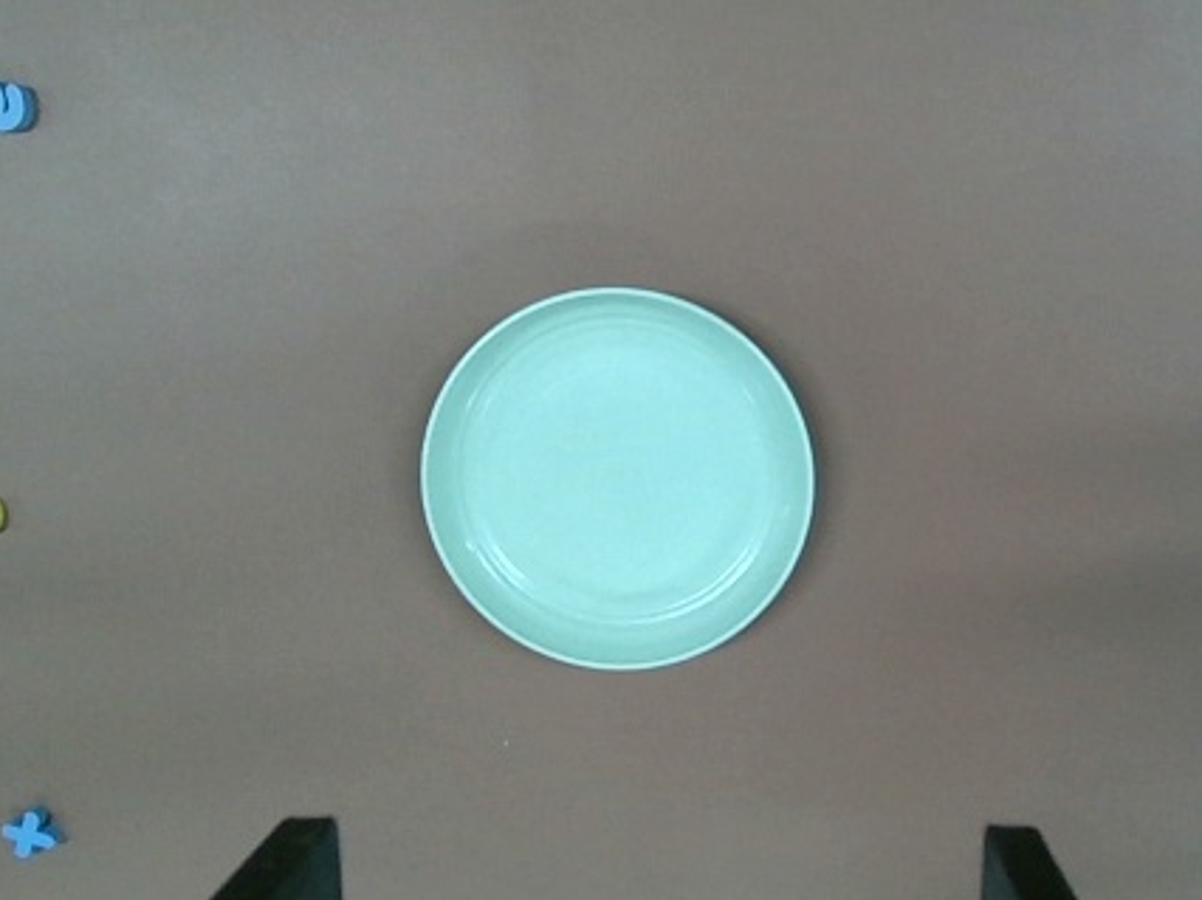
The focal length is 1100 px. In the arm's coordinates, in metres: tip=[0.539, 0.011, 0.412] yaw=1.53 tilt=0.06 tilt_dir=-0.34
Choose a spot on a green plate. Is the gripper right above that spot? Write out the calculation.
Green plate: at (619, 478)
Going straight down, the gripper lands at: (728, 433)
Error right in the image ≈ -0.058 m
Error up in the image ≈ -0.023 m
Image right, in the arm's axes = (cos(yaw), sin(yaw)) = (cos(1.53), sin(1.53)) = (0.041, 0.999)
Image up, in the arm's axes = (-sin(yaw), cos(yaw)) = (-0.999, 0.041)
Move = error right × image right + error up × image up = -0.058 × (0.041, 0.999) + (-0.023) × (-0.999, 0.041) = (0.021, -0.059) m
Goal = tip + move = (0.539, 0.011) + (0.021, -0.059) = (0.560, -0.048) m
Length of the move = √(0.021² + (-0.059)²) = 0.063 m
Lined up (within 0.02 m)? 0.063 ≥ 0.02, so no
